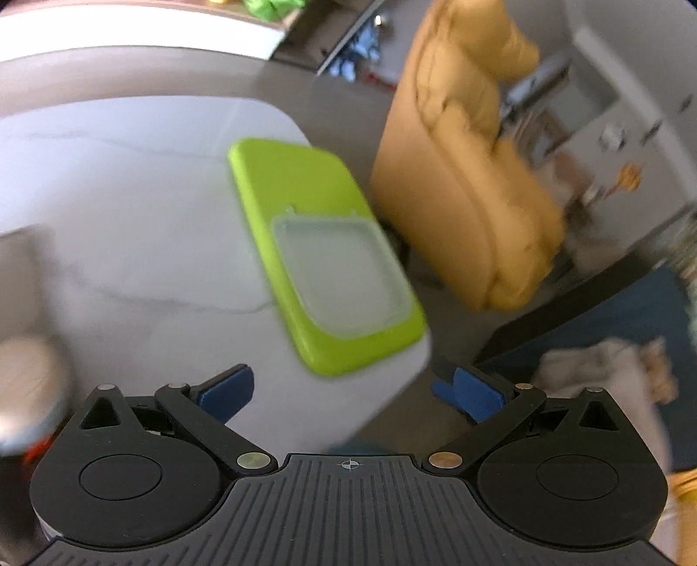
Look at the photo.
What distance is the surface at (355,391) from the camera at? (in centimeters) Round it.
39
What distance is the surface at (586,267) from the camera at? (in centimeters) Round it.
230
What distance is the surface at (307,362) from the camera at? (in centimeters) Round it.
36
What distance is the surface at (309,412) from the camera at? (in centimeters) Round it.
34
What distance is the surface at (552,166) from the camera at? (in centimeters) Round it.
201
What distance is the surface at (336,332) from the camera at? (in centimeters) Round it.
39
